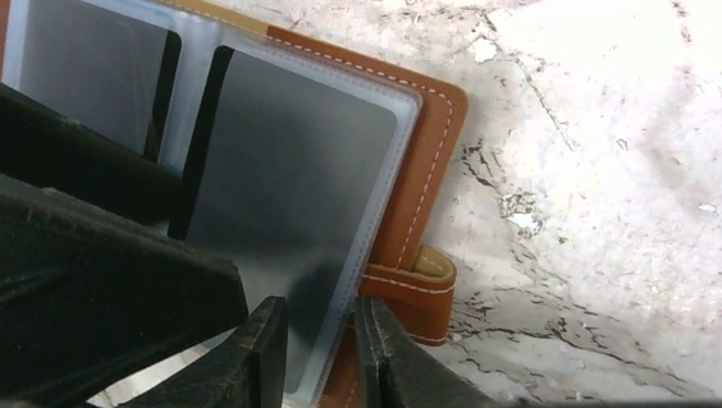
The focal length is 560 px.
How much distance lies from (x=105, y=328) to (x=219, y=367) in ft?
0.075

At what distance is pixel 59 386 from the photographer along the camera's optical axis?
9.5 cm

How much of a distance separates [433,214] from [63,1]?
125 mm

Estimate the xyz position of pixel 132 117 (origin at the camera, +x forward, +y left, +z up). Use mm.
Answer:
(161, 66, 25)

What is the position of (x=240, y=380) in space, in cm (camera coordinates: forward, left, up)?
(8.7, 2.0, -2.9)

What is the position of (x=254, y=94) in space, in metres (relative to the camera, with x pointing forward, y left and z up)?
(0.146, 0.028, 0.029)

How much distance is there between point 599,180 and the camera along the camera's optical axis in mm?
141

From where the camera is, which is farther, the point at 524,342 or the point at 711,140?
the point at 524,342

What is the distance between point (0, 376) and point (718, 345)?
0.159 m

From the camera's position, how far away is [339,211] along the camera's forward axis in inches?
5.69

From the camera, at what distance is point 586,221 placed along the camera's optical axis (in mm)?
143

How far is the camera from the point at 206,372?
91mm

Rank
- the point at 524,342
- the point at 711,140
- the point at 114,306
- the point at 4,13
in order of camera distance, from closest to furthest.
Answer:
1. the point at 114,306
2. the point at 711,140
3. the point at 524,342
4. the point at 4,13

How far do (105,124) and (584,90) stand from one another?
13.4 cm

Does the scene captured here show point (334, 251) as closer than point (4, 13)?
Yes

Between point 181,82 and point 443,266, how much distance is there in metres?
0.088

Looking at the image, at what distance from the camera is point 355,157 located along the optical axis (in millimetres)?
142

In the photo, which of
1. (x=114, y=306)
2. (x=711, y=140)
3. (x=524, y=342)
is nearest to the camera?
(x=114, y=306)

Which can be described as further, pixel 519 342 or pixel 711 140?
pixel 519 342

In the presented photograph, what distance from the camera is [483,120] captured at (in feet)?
0.482

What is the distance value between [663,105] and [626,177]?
0.018 meters

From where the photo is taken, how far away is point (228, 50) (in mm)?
148

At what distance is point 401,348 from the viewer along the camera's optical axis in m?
0.104
